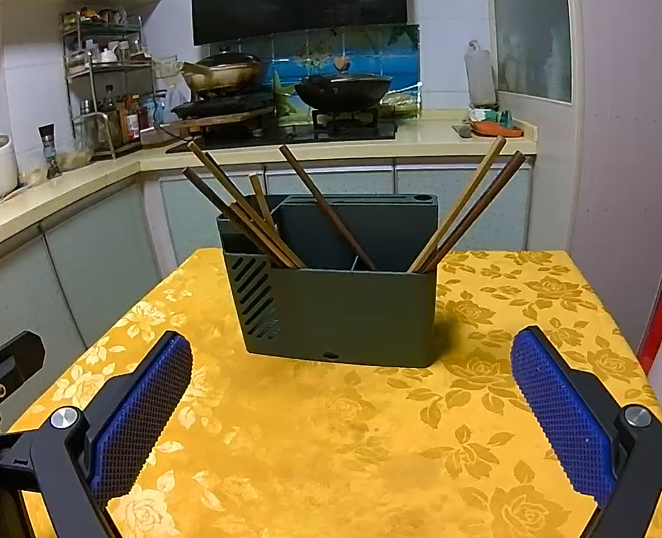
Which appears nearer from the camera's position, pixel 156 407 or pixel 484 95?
pixel 156 407

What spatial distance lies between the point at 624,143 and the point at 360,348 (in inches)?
27.87

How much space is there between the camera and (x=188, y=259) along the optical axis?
26.91 inches

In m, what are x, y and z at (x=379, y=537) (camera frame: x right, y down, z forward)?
(0.031, 0.192, 0.235)

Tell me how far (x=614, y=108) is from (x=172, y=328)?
0.89 m

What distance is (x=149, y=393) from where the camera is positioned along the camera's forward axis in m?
0.09

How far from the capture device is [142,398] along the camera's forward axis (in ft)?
0.28

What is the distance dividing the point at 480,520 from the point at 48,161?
4.667 ft

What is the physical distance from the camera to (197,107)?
3.835ft

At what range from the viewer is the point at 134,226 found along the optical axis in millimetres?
1162

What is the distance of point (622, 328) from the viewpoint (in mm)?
829

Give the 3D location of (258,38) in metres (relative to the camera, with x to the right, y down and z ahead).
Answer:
(-0.306, -0.924, 1.404)

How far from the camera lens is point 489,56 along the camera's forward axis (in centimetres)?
120.1

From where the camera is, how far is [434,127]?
124.0 cm

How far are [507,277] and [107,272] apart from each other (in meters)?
1.04

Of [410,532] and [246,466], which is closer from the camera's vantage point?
[410,532]

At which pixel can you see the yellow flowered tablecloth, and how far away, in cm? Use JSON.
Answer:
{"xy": [355, 479], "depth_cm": 28.4}

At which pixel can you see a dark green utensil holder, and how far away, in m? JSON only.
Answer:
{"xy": [339, 308], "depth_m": 0.382}

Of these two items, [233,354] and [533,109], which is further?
[533,109]
